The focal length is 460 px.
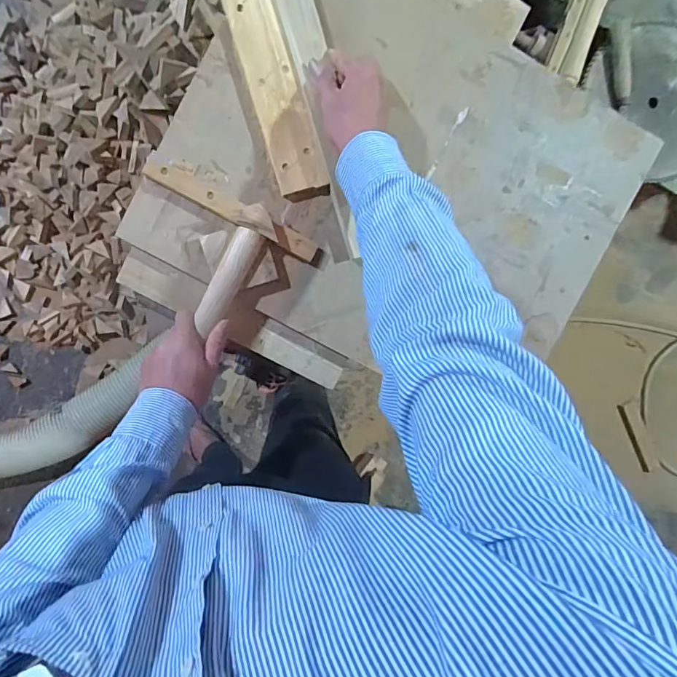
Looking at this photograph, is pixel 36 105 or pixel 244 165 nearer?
pixel 244 165

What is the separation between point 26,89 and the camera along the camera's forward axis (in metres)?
1.179

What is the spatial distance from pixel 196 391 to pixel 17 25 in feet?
4.652

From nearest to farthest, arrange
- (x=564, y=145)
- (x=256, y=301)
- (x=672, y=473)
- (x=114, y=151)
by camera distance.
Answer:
1. (x=256, y=301)
2. (x=564, y=145)
3. (x=114, y=151)
4. (x=672, y=473)

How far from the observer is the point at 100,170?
1093mm

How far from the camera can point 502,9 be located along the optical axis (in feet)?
2.257

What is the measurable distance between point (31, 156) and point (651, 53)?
1.554m

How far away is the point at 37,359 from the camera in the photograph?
128.2 centimetres

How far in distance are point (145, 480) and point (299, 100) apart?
1.632 ft

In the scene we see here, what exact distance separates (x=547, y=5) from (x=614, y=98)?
26.3cm

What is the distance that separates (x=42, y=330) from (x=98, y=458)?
42.13 inches

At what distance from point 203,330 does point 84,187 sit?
856 millimetres

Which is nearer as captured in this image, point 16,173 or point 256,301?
point 256,301

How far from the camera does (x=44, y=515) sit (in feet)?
1.264

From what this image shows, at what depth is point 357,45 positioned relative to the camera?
2.026 feet

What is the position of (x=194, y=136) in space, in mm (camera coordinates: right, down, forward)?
(-194, -266, 570)

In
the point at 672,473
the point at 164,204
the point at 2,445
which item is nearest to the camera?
the point at 164,204

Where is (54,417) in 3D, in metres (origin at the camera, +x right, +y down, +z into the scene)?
(-0.861, 0.237, 1.258)

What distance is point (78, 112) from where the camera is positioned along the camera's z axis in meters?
1.041

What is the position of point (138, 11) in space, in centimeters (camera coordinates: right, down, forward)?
(-46.1, -74.5, 95.8)

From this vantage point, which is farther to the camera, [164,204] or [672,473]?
[672,473]

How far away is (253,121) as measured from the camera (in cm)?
59.4

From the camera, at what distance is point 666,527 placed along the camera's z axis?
1.984 metres
